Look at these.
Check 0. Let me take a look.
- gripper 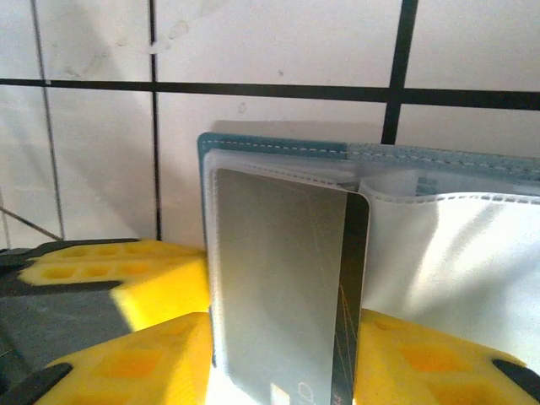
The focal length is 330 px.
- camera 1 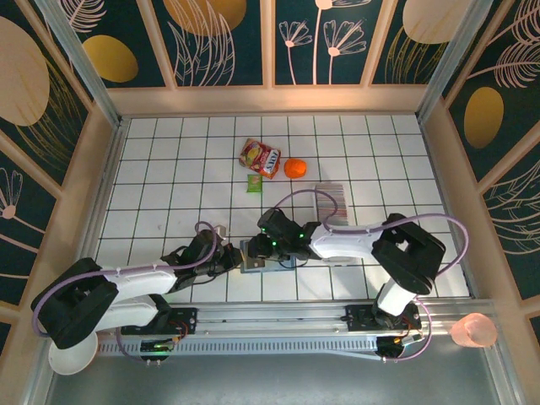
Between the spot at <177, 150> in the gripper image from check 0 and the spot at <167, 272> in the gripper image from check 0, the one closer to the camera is the spot at <167, 272> in the gripper image from check 0.
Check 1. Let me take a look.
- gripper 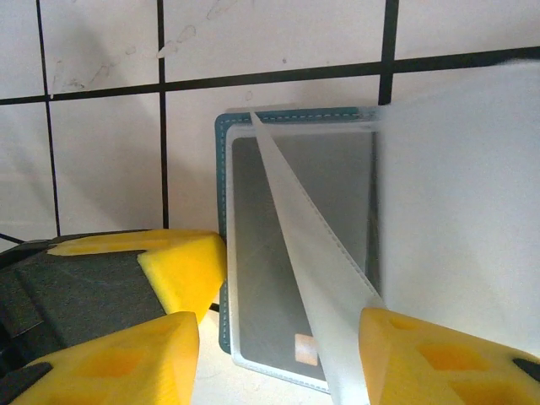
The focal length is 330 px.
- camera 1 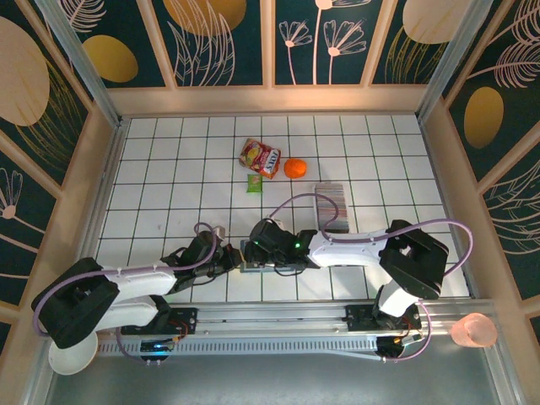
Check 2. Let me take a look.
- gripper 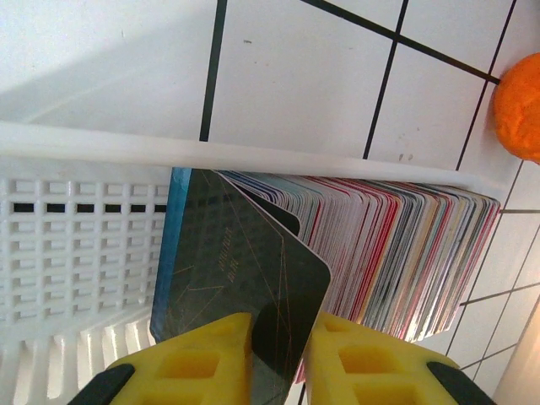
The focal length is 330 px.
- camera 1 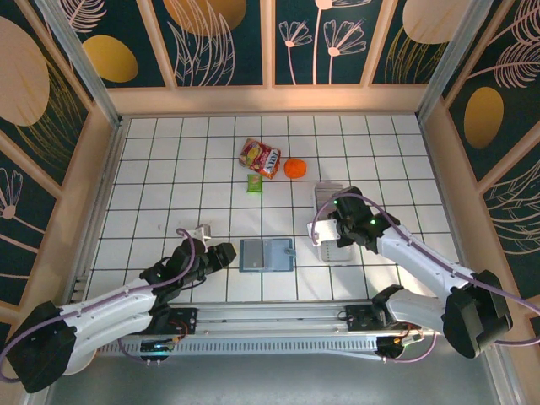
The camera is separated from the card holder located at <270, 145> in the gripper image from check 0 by 11 cm.
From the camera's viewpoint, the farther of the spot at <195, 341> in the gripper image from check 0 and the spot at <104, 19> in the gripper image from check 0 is the spot at <104, 19> in the gripper image from check 0.
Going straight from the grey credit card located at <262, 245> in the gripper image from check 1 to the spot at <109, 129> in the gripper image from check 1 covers 11 cm.
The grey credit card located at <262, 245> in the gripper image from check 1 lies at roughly 12 cm from the camera.
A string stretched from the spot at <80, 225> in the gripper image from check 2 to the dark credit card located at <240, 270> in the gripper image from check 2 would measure 8 cm.
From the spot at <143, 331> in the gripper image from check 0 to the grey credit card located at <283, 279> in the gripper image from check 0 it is 4 cm.
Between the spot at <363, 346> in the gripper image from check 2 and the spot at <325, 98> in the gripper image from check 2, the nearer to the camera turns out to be the spot at <363, 346> in the gripper image from check 2.
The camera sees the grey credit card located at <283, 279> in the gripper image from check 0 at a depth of 10 cm.
